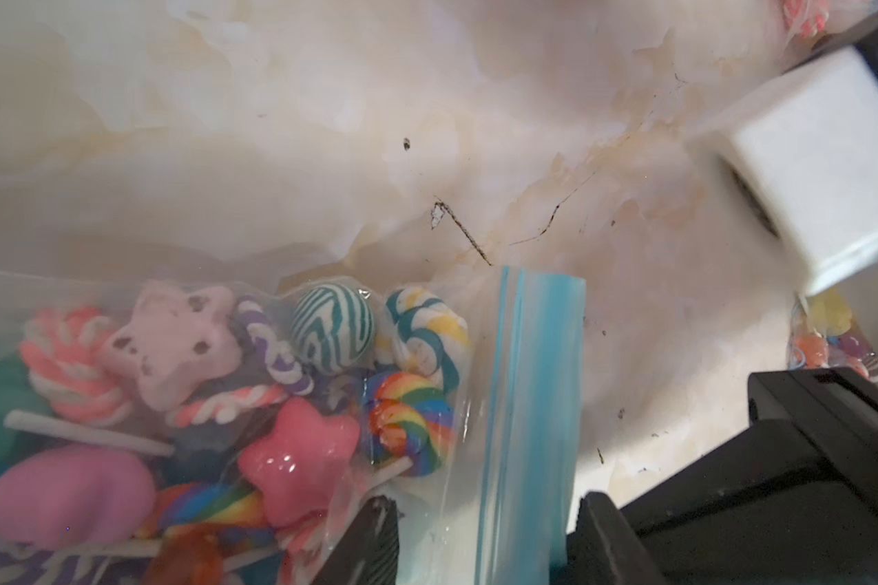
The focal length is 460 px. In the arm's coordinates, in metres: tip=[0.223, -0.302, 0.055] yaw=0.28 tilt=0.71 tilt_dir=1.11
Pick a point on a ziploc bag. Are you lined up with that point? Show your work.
Ziploc bag: at (350, 405)
Spot straight below the gripper: (403, 460)
Offset right in the image ≈ -0.020 m
Offset up in the image ≈ 0.021 m
Image right, in the arm's axes = (cos(yaw), sin(yaw)) = (cos(0.28), sin(0.28)) = (0.961, 0.276)
Image up, in the arm's axes = (-sin(yaw), cos(yaw)) = (-0.276, 0.961)
Move = offset right × image right + offset up × image up = -0.020 × (0.961, 0.276) + 0.021 × (-0.276, 0.961) = (-0.025, 0.015) m
Target = tip + move = (0.223, -0.302) + (-0.025, 0.015) = (0.198, -0.287) m
Length of the move = √((-0.025)² + 0.015²) = 0.029 m
Lined up (within 0.02 m)? 0.029 ≥ 0.02, so no
